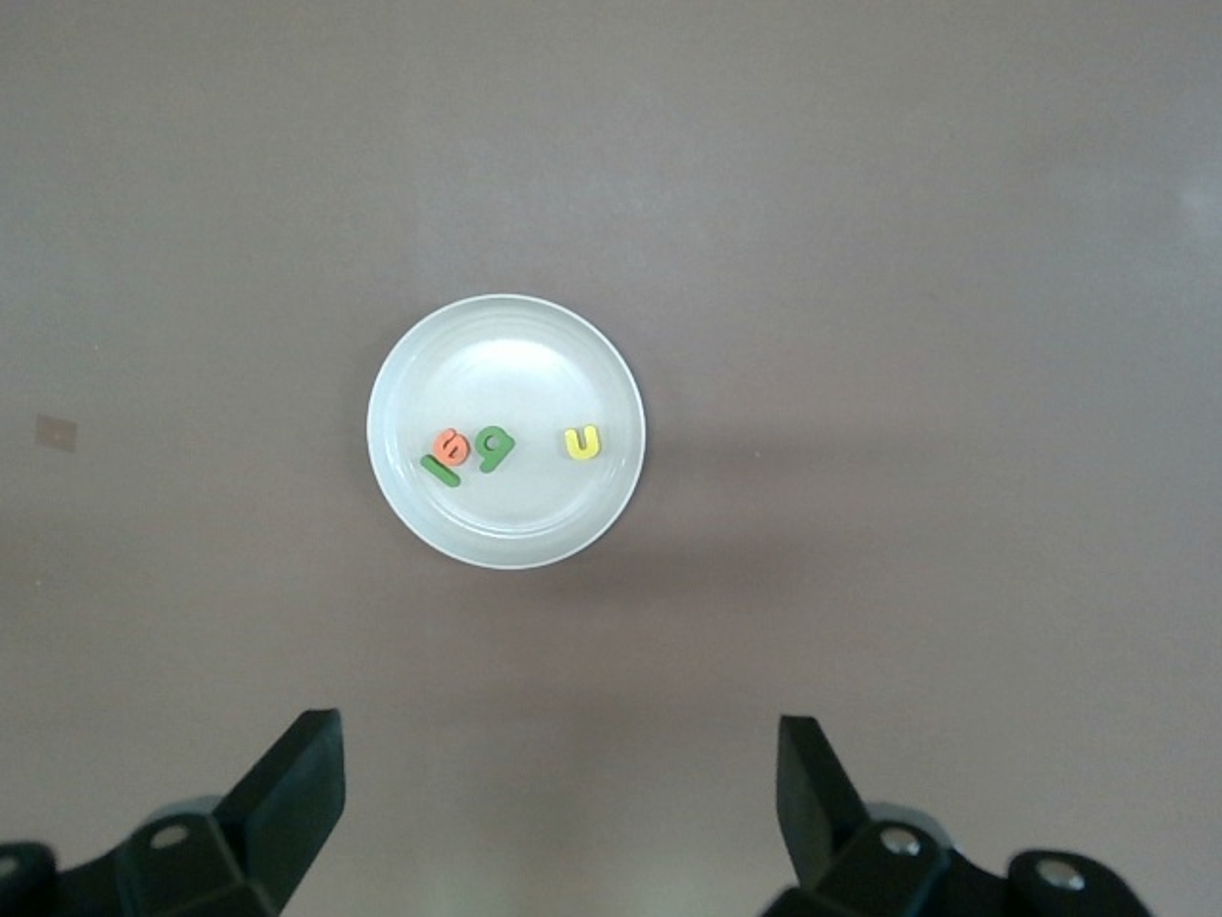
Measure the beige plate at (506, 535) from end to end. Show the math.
True size ≈ 19.9 cm
Endpoints: (367, 431), (646, 431)
Apparent size = 646 - 367 = 279 px
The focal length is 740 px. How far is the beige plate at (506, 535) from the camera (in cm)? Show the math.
Depth = focal length * true size / apparent size = 740 * 19.9 / 279 = 52.8 cm
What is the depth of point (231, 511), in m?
0.56
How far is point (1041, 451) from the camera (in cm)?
54.7
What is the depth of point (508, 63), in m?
0.50
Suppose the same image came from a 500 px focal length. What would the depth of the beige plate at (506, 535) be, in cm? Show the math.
Depth = focal length * true size / apparent size = 500 * 19.9 / 279 = 35.7 cm
